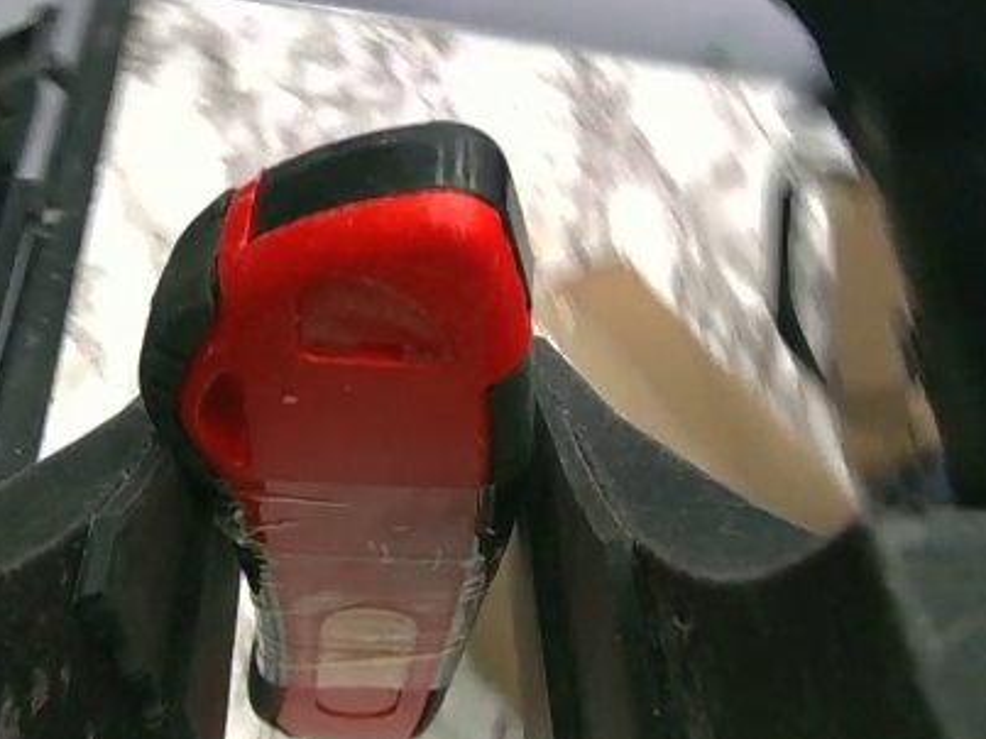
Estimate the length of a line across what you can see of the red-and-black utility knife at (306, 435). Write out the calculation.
Real span ≈ 3.6 cm
Edge pixels: (166, 439), (531, 429)
Span in the image = √((531 − 166)² + (439 − 429)²) = 365 px
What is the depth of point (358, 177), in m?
0.079
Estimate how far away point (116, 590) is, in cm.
7.2
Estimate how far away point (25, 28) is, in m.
0.444
